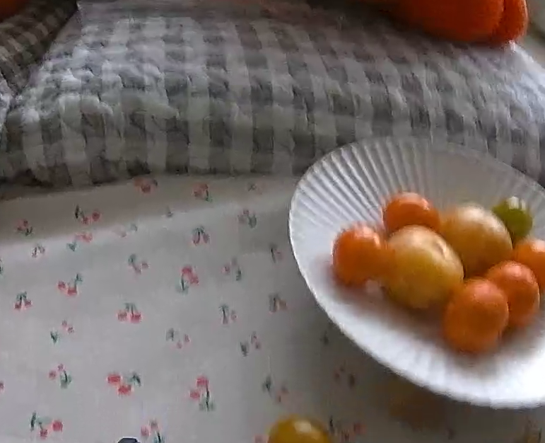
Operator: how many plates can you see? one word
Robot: One
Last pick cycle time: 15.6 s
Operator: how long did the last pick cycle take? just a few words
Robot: 15.6 s
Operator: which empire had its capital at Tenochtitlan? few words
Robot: The Aztec Empire
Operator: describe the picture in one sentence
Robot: A white ribbed plate of small orange, yellow and green round items sits on a cherry-print cloth, with a grey and white checked quilted fabric behind it.
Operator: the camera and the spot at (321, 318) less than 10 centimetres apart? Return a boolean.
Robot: false
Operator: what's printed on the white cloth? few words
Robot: Small red cherries with green stems
